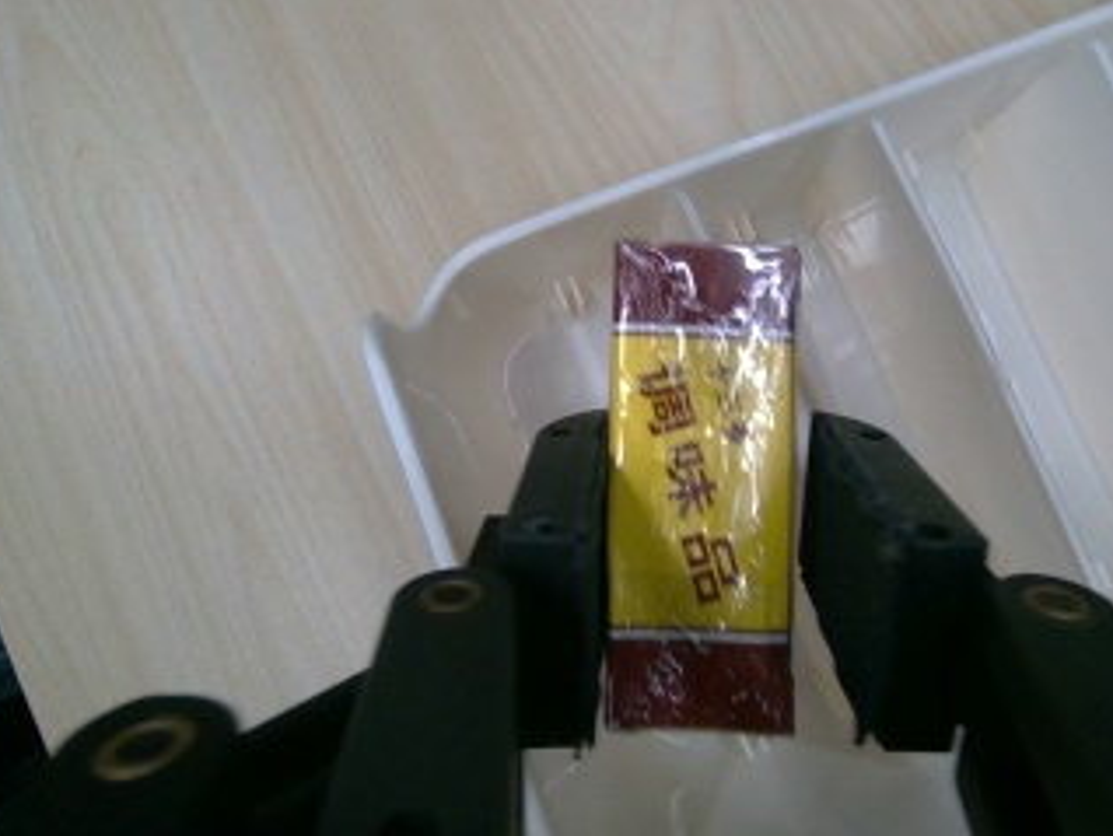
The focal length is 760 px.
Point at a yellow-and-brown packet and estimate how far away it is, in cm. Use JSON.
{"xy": [705, 466], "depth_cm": 9.0}
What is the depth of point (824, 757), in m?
0.20
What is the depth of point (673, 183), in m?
0.18
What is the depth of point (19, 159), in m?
0.22
